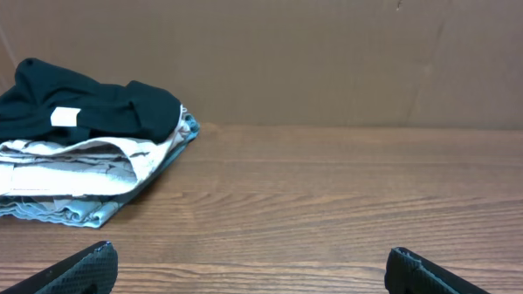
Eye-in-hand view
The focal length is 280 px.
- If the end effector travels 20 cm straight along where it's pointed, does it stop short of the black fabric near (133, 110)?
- yes
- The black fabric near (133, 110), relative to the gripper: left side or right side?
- left
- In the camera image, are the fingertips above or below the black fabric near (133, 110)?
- below
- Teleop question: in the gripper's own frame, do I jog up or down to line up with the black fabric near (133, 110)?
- down
